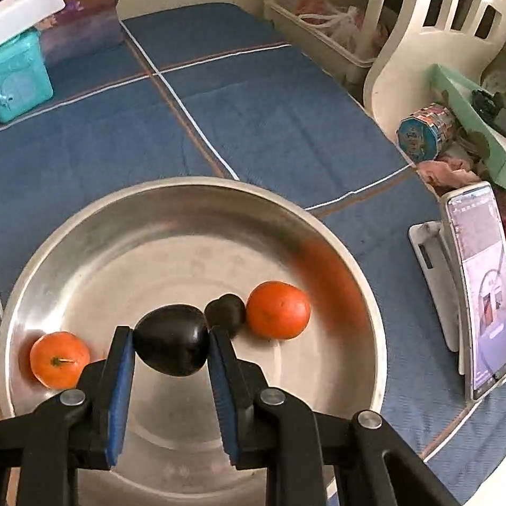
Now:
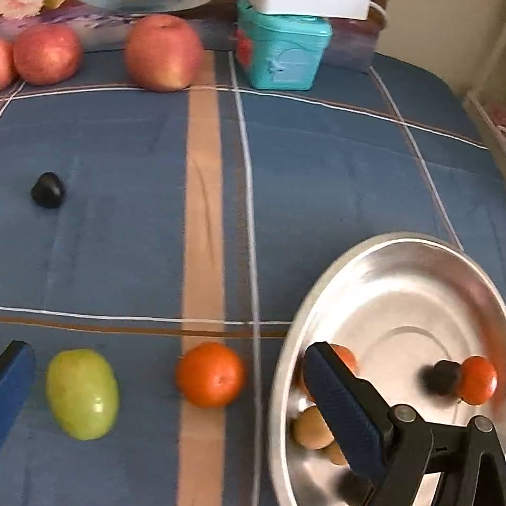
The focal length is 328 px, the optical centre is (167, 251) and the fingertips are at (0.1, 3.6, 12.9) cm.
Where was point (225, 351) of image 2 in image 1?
out of view
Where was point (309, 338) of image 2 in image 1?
[29, 334]
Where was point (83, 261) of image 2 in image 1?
out of view
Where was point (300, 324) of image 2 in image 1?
[6, 326]
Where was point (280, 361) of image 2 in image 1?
out of view
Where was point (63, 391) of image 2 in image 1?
out of view
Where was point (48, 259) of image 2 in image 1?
out of view
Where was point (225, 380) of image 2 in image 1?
out of view
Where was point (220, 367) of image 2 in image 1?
out of view
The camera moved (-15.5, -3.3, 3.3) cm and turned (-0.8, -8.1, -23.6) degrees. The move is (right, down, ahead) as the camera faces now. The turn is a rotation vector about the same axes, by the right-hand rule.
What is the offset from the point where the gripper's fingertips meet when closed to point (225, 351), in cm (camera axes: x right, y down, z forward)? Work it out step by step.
In image 1: out of view, so can't triangulate
Depth by eye ≈ 16.6 cm
Right of the camera ≈ 3.0 cm
Down from the camera ≈ 5.3 cm
From the fingertips = (right, down, depth) - fingertips = (3.0, 5.3, 16.6) - (0.1, 3.6, 12.9) = (2.9, 1.7, 3.7) cm
Between the fingers? no
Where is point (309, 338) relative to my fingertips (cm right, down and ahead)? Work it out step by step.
In image 1: (29, 334)
Lens distortion: too large to triangulate
Depth by eye ≈ 16.9 cm
Right of the camera ≈ 8.0 cm
Down from the camera ≈ 4.9 cm
From the fingertips = (right, down, depth) - fingertips = (8.0, 4.9, 16.9) - (0.1, 3.6, 12.9) = (7.9, 1.3, 4.0) cm
Between the fingers? no
